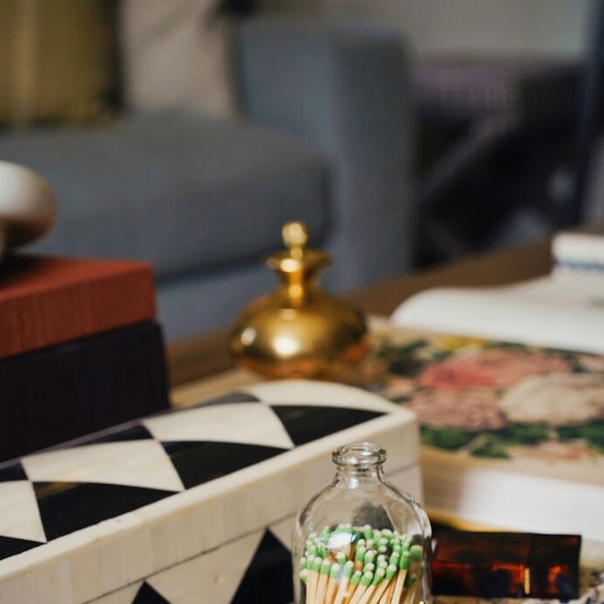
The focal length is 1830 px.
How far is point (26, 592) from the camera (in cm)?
66.3
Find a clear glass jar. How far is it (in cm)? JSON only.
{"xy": [361, 557], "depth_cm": 66.0}
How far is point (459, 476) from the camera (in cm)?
87.1
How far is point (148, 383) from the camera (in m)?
0.85
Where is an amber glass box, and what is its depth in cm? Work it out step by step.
Position in the image: (504, 563)
Edge pixels: (434, 559), (578, 568)
Size in pixels = √((578 - 434)² + (568 - 559)²) = 144 px
Physical size ≈ 5.7 cm
Distance = focal length · physical size / size in pixels = 1830 · 5.7 / 144 = 72.4 cm
